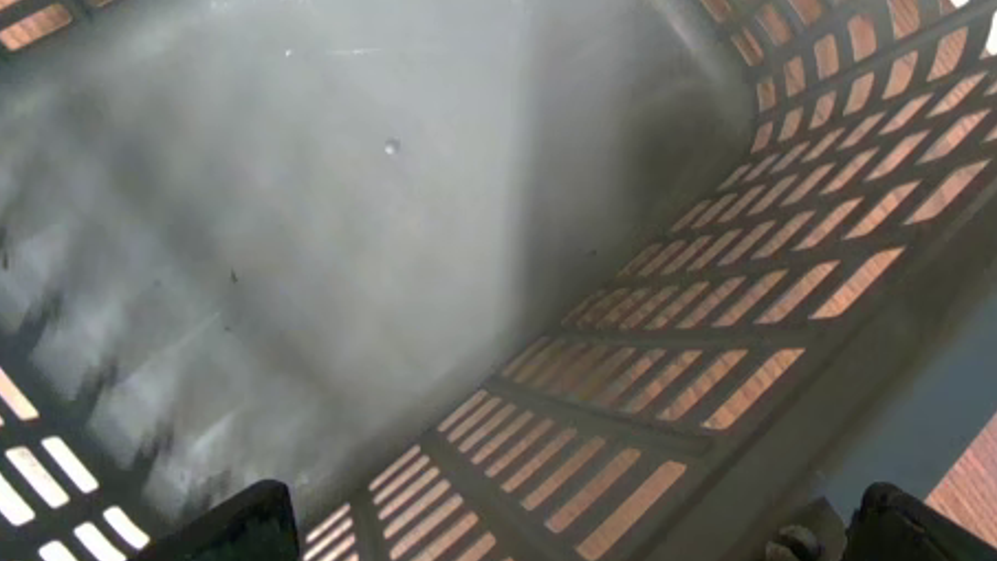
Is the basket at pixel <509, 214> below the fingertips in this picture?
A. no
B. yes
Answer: A
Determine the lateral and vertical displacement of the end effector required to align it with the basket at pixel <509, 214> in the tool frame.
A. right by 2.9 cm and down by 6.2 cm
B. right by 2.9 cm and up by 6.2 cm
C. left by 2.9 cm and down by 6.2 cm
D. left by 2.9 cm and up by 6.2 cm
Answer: C
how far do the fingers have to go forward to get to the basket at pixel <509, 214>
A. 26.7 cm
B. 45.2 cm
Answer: A
